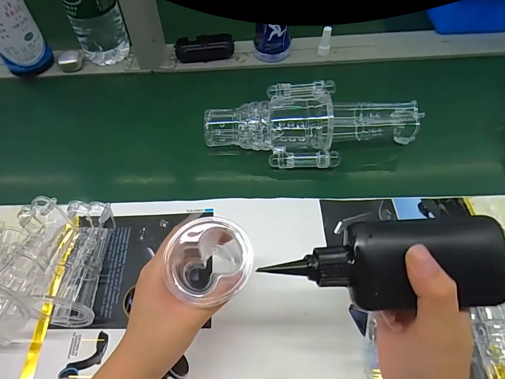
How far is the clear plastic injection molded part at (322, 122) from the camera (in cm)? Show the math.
Endpoints: (204, 123), (421, 123)
Real span ≈ 31.4 cm
Span in the image = 421 − 204 = 217 px
Focal length ≈ 330 px
Distance = focal length × real span / span in the image = 330 × 31.4 / 217 = 47.8 cm
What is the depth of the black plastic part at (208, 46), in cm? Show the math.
Endpoints: (175, 52), (234, 44)
Real span ≈ 11.5 cm
Span in the image = √((234 − 175)² + (52 − 44)²) = 60 px
Distance = focal length × real span / span in the image = 330 × 11.5 / 60 = 63.2 cm
